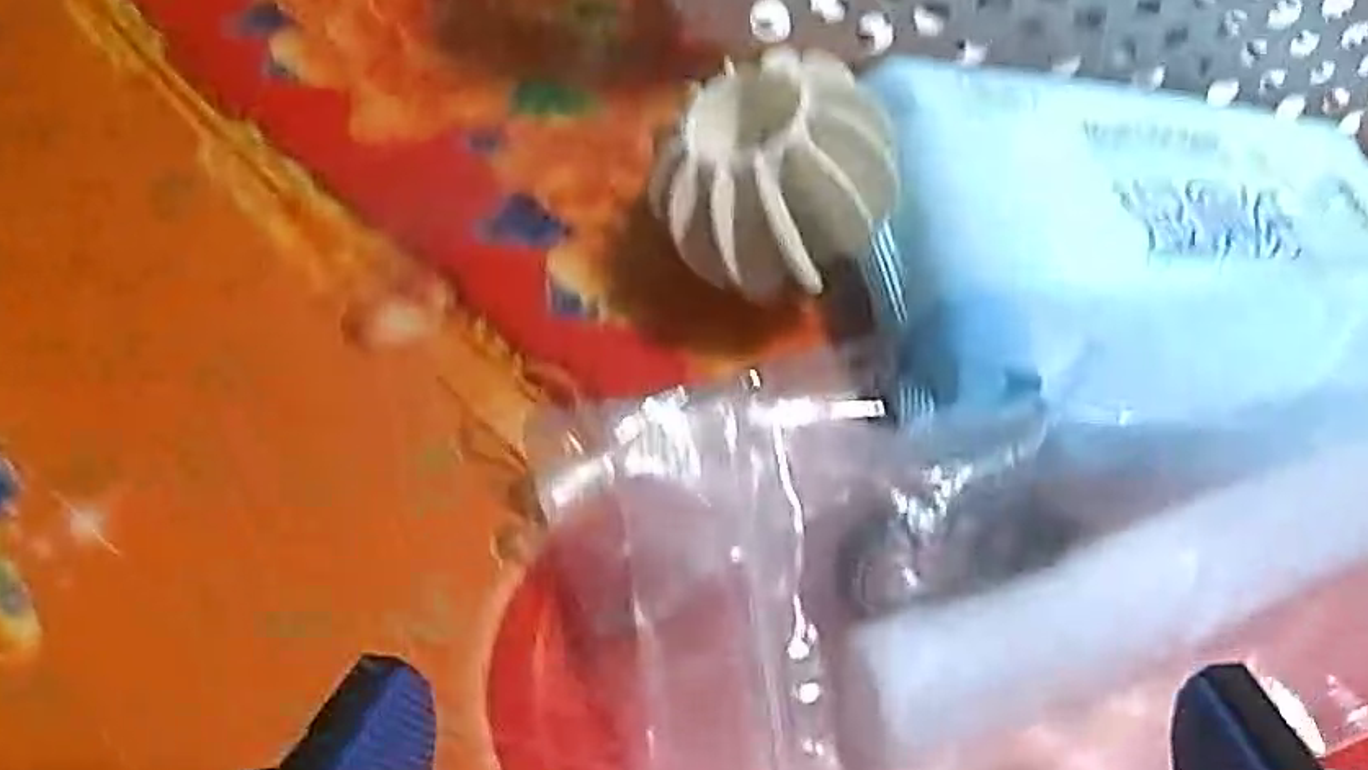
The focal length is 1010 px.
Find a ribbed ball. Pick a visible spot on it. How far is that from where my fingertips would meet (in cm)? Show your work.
Where the fingertips would meet: pixel (799, 654), depth ~ 13.1 cm
Ribbed ball: pixel (778, 170), depth ~ 15.9 cm
Forward = object depth - fingertip depth = 15.9 - 13.1 = 2.8 cm
Right of the fingertips ~ -0.3 cm
Down from the fingertips ~ -7.0 cm
Distance = sqrt(forward**2 + right**2 + down**2) = sqrt(2.8**2 + (-0.3)**2 + (-7.0)**2) = 7.5 cm
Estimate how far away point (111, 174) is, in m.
0.178
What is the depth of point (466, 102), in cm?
20.8
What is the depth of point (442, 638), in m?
0.142
